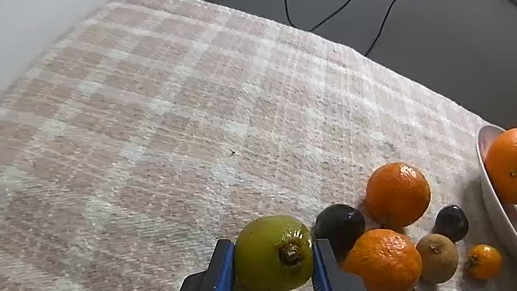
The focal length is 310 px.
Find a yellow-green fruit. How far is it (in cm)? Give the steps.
Position in the image: (274, 246)
Edge pixels: (234, 254), (312, 254)
Size in the image = 312 − 234 = 78 px
Physical size ≈ 2.9 cm
Depth = focal length × physical size ÷ size in the image = 310 × 2.9 ÷ 78 = 11.5 cm
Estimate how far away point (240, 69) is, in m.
0.22
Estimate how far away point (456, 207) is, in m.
0.17
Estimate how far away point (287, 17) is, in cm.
51.4
